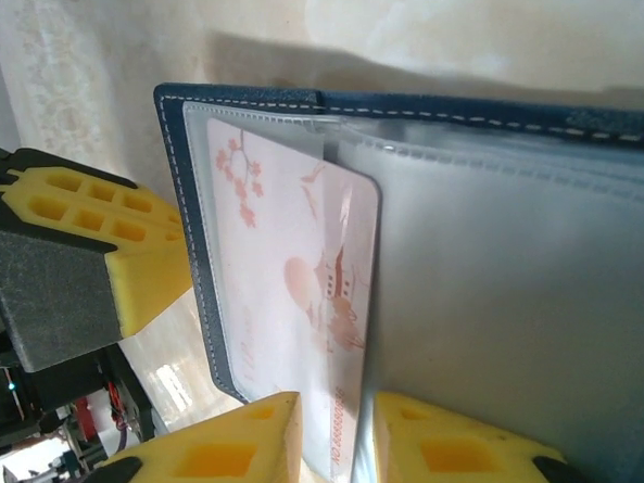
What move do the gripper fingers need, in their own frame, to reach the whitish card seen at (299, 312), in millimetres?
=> left 9 mm / up 14 mm / forward 18 mm
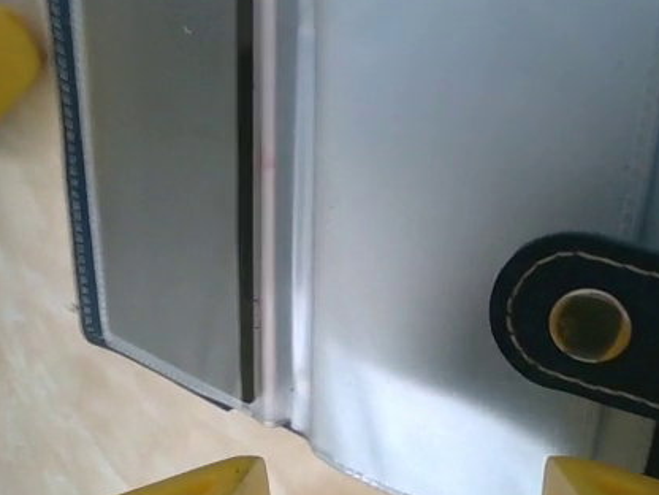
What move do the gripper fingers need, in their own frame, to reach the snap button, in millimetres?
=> right 24 mm / up 28 mm / forward 0 mm
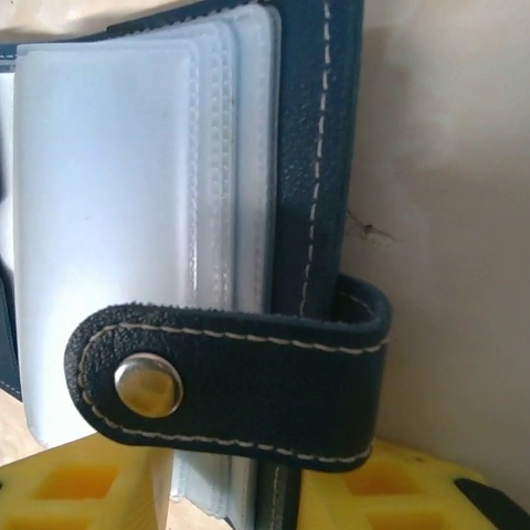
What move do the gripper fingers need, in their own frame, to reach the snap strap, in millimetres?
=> right 1 mm / up 35 mm / back 24 mm
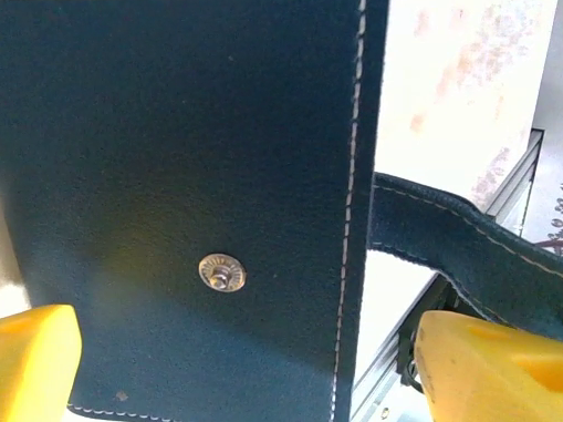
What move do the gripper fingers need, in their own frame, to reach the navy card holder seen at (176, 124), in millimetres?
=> left 13 mm / up 46 mm / forward 1 mm
